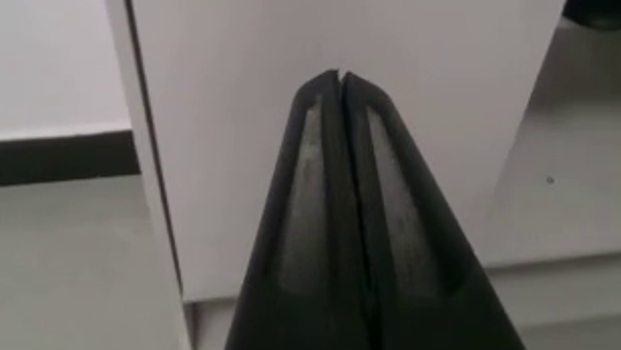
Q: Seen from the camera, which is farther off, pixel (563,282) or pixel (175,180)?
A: Pixel (563,282)
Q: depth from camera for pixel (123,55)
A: 14.2 in
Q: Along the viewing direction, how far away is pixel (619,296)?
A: 31.1 in
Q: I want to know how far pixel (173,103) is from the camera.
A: 15.7 in
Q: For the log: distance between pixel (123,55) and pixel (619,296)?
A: 26.2 in
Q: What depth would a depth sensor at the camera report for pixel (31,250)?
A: 31.2 in
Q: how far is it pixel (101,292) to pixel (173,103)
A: 17.2 in
